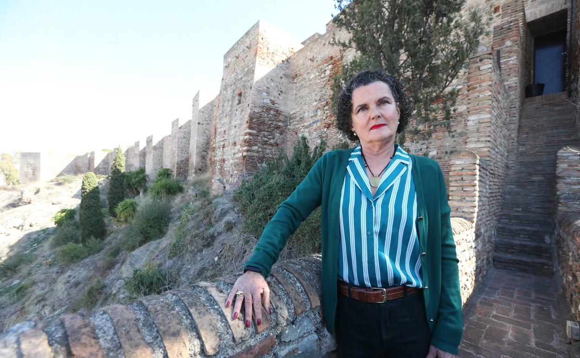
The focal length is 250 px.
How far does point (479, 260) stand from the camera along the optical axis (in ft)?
12.7

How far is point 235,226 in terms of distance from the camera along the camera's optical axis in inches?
249

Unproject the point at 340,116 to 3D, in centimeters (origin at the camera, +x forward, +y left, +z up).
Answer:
(167, -34, 43)

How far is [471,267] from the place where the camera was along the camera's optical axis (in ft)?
11.1

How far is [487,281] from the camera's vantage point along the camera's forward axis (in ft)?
13.6

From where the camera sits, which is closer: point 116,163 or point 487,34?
point 487,34

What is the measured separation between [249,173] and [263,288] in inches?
312

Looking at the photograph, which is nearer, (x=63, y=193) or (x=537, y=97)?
(x=537, y=97)

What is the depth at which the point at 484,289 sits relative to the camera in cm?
383

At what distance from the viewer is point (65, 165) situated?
1014 inches

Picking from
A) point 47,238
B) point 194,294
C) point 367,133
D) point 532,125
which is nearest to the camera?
point 194,294

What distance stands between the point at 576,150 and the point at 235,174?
8.63 m

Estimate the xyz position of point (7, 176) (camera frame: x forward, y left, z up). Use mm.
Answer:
(27969, 32096, 237)

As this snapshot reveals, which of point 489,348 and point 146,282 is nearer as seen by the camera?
point 489,348

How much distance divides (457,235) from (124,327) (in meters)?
2.97

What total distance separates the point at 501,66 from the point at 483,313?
7108mm

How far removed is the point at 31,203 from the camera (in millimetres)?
19312

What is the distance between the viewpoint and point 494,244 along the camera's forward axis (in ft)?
16.2

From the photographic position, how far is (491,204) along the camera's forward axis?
473 centimetres

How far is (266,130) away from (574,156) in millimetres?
7935

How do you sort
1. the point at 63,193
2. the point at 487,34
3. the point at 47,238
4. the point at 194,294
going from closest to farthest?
the point at 194,294
the point at 487,34
the point at 47,238
the point at 63,193

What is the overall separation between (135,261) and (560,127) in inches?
516

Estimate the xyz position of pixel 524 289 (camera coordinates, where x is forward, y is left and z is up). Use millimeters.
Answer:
(3758, -3575, -1690)
